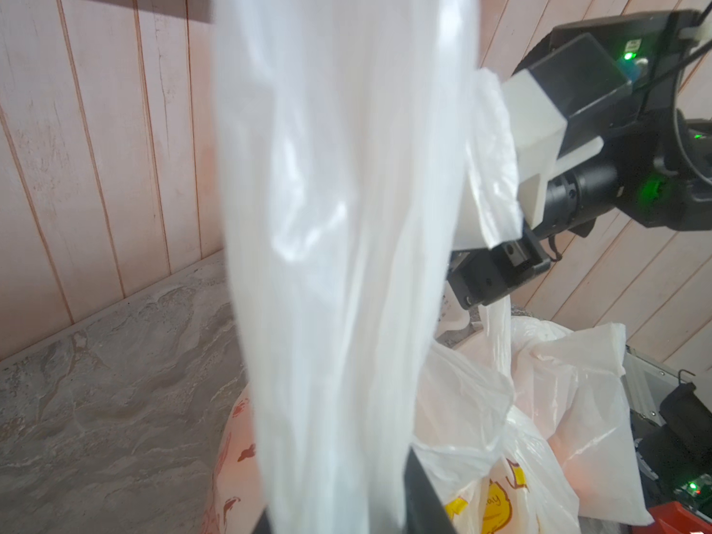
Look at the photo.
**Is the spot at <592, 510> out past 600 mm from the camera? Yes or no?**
No.

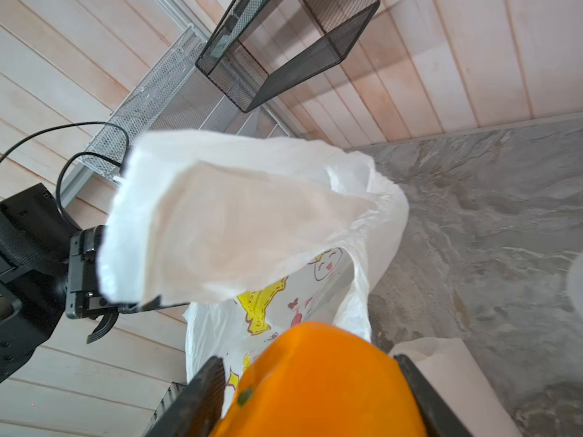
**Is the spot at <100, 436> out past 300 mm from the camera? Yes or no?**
Yes.

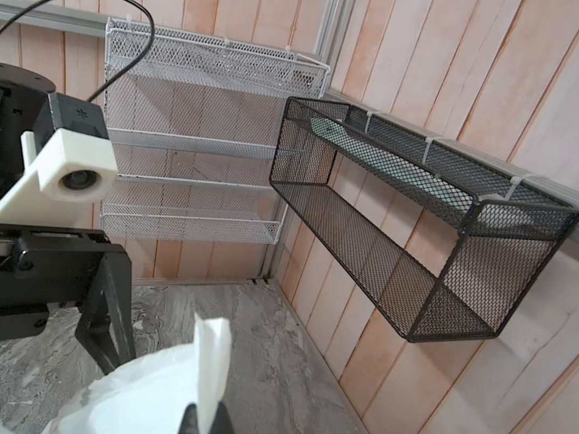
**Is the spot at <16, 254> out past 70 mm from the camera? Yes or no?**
Yes.

